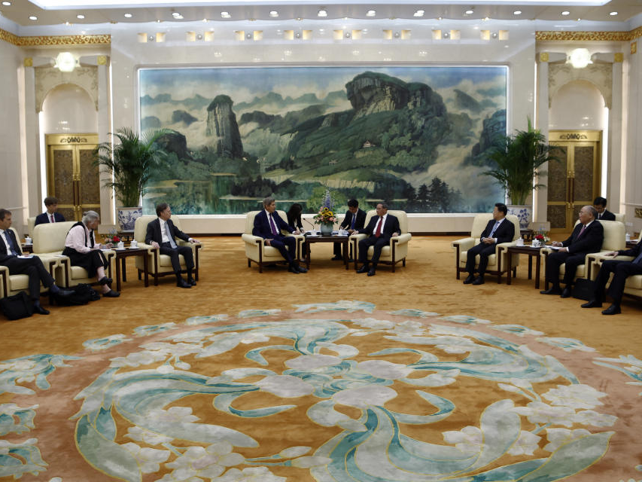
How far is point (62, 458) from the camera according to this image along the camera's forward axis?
3.55 meters

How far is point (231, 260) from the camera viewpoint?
1184 centimetres

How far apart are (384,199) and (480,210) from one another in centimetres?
250

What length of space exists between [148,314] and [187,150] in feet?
30.3

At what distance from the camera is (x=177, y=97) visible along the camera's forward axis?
15751 millimetres

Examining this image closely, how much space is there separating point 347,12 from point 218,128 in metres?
4.38

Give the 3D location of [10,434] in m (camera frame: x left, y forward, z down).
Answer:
(1.93, 3.87, 1.21)

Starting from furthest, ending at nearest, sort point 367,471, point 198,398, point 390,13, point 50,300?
point 390,13 → point 50,300 → point 198,398 → point 367,471

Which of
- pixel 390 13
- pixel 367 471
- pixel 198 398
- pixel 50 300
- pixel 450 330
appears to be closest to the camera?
pixel 367 471

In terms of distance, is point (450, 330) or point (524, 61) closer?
point (450, 330)

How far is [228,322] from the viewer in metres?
6.82

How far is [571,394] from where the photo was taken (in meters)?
4.45

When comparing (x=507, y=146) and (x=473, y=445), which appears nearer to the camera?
(x=473, y=445)

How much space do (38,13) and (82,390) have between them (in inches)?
448

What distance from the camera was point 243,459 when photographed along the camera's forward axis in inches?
138

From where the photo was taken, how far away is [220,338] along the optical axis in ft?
20.1

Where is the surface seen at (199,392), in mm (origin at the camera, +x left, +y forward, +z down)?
(905, 4604, 1127)

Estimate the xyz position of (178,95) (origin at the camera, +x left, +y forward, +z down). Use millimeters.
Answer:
(3631, 15751, -3721)

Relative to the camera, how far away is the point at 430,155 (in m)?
15.7

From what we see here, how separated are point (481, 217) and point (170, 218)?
5054 mm

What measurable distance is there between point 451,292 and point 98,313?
4.60 meters

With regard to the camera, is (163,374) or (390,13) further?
(390,13)

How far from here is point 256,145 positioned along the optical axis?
1582cm
